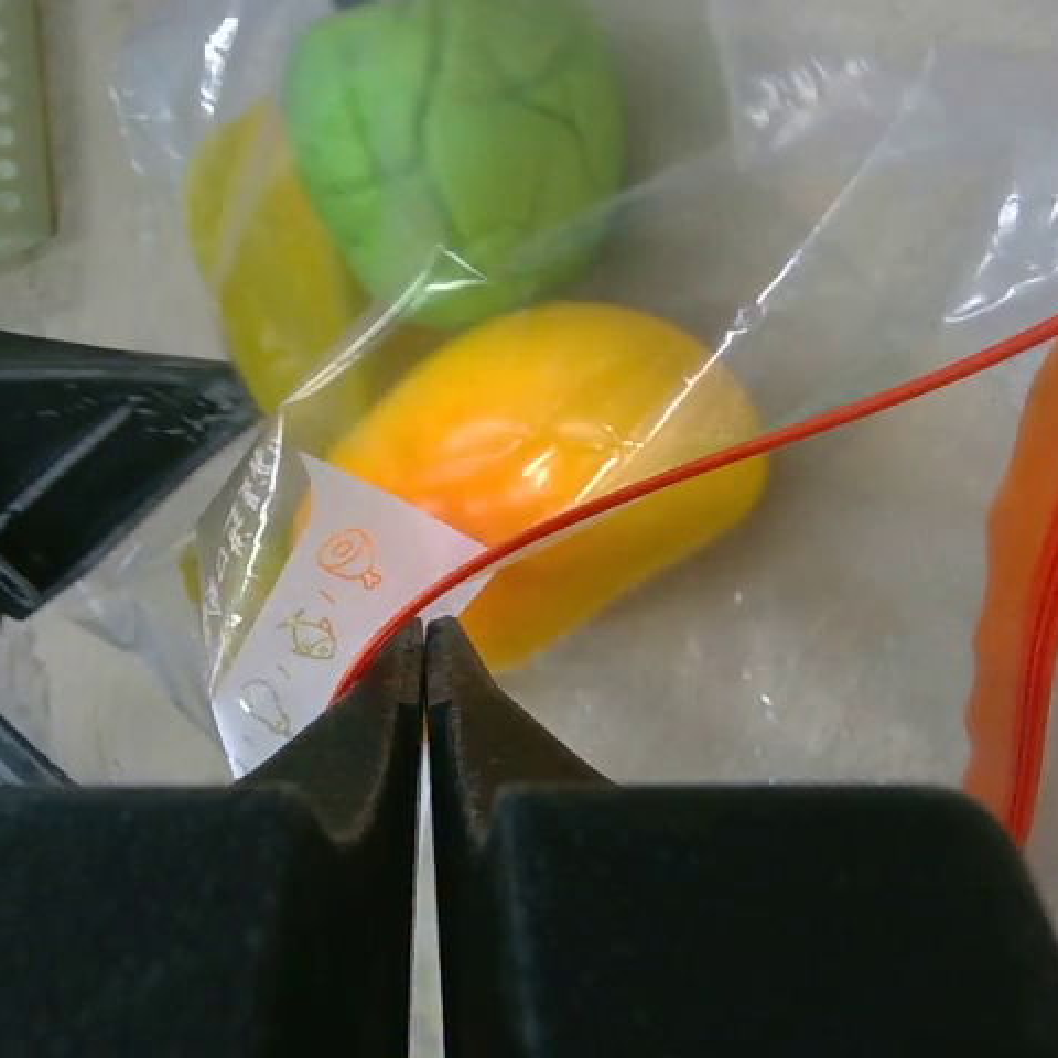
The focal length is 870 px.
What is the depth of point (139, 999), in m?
0.030
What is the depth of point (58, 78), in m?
0.401
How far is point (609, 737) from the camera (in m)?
0.214
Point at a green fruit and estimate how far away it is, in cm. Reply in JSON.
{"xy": [457, 131], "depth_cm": 16.4}
